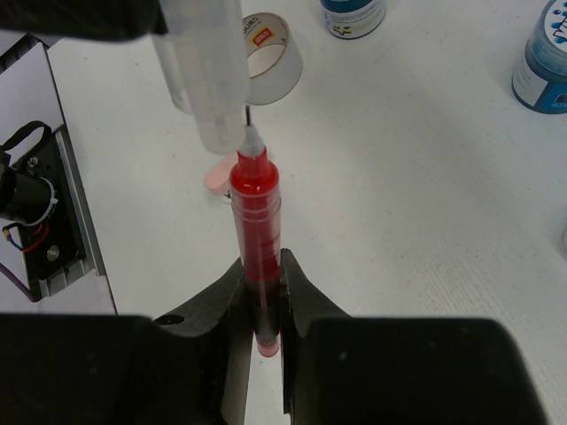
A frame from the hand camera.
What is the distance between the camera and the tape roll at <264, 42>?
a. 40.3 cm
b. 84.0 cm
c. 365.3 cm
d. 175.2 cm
a.
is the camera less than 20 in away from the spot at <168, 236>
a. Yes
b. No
a.
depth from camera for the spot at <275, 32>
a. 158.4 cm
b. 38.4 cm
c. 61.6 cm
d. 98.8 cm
b.
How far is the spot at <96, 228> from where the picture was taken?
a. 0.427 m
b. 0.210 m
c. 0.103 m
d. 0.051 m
a.
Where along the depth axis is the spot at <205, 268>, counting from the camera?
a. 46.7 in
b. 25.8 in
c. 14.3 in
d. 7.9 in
c.
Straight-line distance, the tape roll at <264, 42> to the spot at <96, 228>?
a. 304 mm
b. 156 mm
a.
